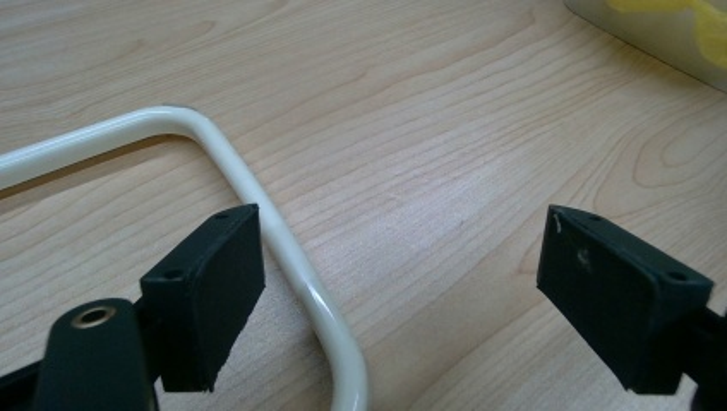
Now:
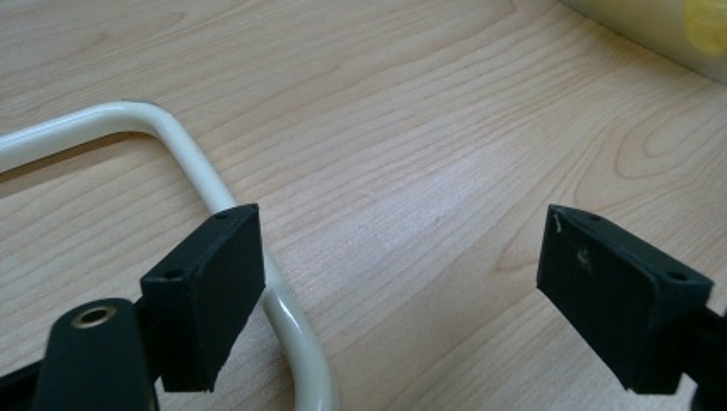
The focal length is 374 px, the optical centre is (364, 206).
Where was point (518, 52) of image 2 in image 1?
[537, 62]
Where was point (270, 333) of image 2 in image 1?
[305, 326]
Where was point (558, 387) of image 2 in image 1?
[579, 385]
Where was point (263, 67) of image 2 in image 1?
[291, 74]
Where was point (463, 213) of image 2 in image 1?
[486, 217]
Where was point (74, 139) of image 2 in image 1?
[118, 141]
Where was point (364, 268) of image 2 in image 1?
[392, 267]
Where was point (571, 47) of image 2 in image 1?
[589, 58]
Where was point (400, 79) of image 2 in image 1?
[423, 88]
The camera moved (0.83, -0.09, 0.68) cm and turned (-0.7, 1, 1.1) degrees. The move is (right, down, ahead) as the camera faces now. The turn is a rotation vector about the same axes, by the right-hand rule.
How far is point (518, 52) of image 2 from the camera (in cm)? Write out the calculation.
Same point in image 1: (537, 62)
Lens distortion: small
With the camera's turn undone = (537, 62) rotated by (0.7, -1, -1.1) degrees = (527, 55)
Parallax in x = 527 - 518 = 9 px, too small to triangulate
Depth by eye ≈ 20.7 cm
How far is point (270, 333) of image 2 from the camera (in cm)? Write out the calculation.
Same point in image 1: (305, 326)
Lens distortion: small
With the camera's turn undone = (305, 326) rotated by (0.7, -1, -1.1) degrees = (301, 322)
Parallax in x = 301 - 270 = 31 px
Pixels from centre = 301 - 364 = -63 px
Depth = (focal length · move right - pixels from centre · move ahead) / parallax = (374 · 0.83 - (-63) · 0.68) / 31 = (310.42 - (-42.84)) / 31 = 353.26 / 31 = 11.4 cm
